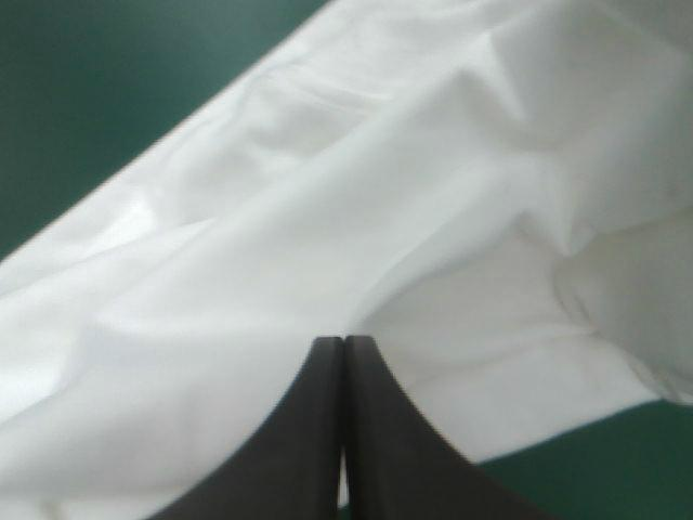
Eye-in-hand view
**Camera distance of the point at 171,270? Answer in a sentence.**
The camera is 6.8 in from the point at 171,270.

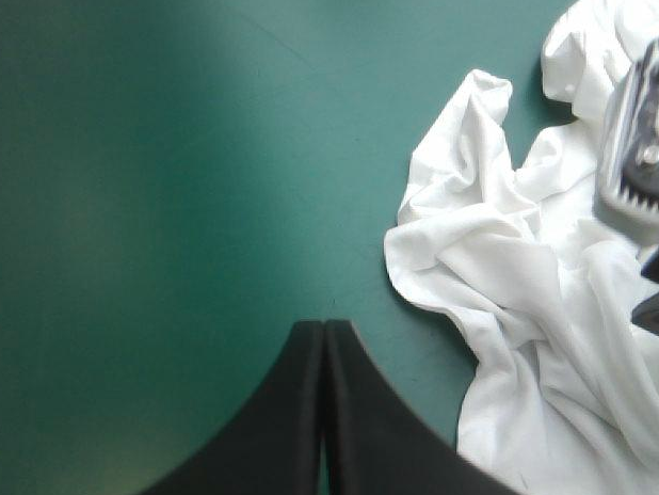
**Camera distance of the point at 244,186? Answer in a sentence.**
The camera is 16.2 in from the point at 244,186.

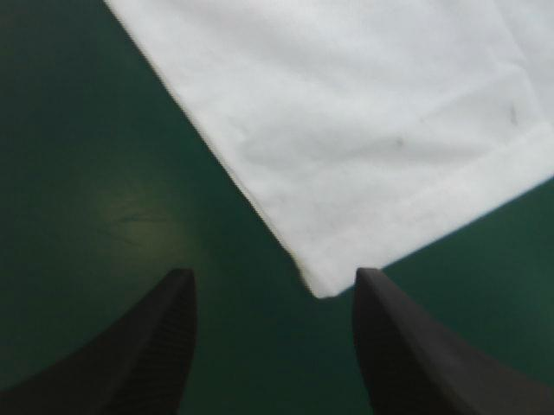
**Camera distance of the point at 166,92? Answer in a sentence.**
The camera is 7.4 in from the point at 166,92.

